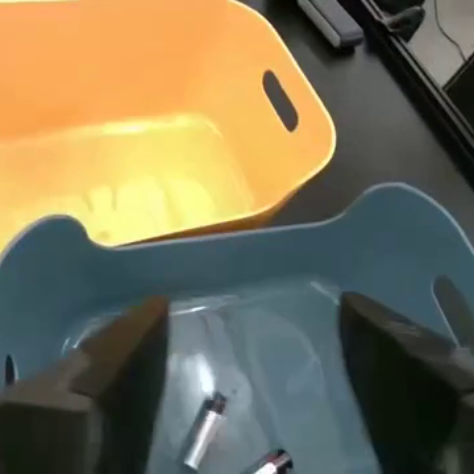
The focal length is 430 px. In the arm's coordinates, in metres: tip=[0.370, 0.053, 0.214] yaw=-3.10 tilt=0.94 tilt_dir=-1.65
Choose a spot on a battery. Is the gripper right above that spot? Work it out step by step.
Battery: at (210, 419)
Going straight down, the gripper lands at: (170, 438)
Offset right in the picture ≈ 0.027 m
Offset up in the picture ≈ 0.012 m
Picture right, in the arm's axes = (cos(yaw), sin(yaw)) = (cos(-3.10), sin(-3.10)) = (-0.999, -0.042)
Picture up, in the arm's axes = (-sin(yaw), cos(yaw)) = (0.042, -0.999)
Move = offset right · picture right + offset up · picture up = 0.027 · (-0.999, -0.042) + 0.012 · (0.042, -0.999) = (-0.026, -0.013) m
Goal = tip + move = (0.370, 0.053) + (-0.026, -0.013) = (0.344, 0.040) m
Distance to move = √((-0.026)² + (-0.013)²) = 0.029 m
Lined up (within 0.02 m)? 0.029 ≥ 0.02, so no
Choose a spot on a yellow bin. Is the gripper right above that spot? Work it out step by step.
Yellow bin: at (124, 113)
Going straight down, the gripper lands at: (170, 438)
Offset right in the picture ≈ -0.062 m
Offset up in the picture ≈ 0.282 m
Picture right, in the arm's axes = (cos(yaw), sin(yaw)) = (cos(-3.10), sin(-3.10)) = (-0.999, -0.042)
Picture up, in the arm's axes = (-sin(yaw), cos(yaw)) = (0.042, -0.999)
Move = offset right · picture right + offset up · picture up = -0.062 · (-0.999, -0.042) + 0.282 · (0.042, -0.999) = (0.074, -0.279) m
Goal = tip + move = (0.370, 0.053) + (0.074, -0.279) = (0.444, -0.226) m
Distance to move = √(0.074² + (-0.279)²) = 0.289 m
Lined up (within 0.02 m)? 0.289 ≥ 0.02, so no
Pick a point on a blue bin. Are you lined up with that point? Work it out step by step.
Blue bin: at (253, 283)
Going straight down, the gripper lands at: (170, 438)
Offset right in the picture ≈ 0.060 m
Offset up in the picture ≈ 0.116 m
Picture right, in the arm's axes = (cos(yaw), sin(yaw)) = (cos(-3.10), sin(-3.10)) = (-0.999, -0.042)
Picture up, in the arm's axes = (-sin(yaw), cos(yaw)) = (0.042, -0.999)
Move = offset right · picture right + offset up · picture up = 0.060 · (-0.999, -0.042) + 0.116 · (0.042, -0.999) = (-0.055, -0.118) m
Goal = tip + move = (0.370, 0.053) + (-0.055, -0.118) = (0.315, -0.065) m
Distance to move = √((-0.055)² + (-0.118)²) = 0.130 m
Lined up (within 0.02 m)? 0.130 ≥ 0.02, so no
